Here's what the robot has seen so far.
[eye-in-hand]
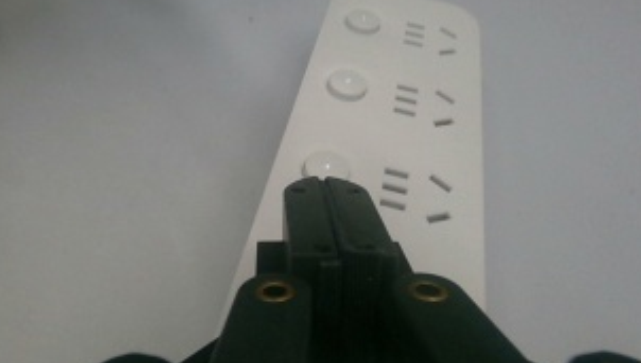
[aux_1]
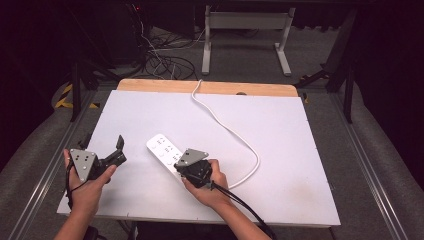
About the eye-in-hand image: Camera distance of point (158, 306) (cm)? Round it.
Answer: 14
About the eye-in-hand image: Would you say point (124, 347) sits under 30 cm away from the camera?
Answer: yes
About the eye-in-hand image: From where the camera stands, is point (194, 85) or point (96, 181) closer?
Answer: point (96, 181)
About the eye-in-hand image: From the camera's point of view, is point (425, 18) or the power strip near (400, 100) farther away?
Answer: point (425, 18)
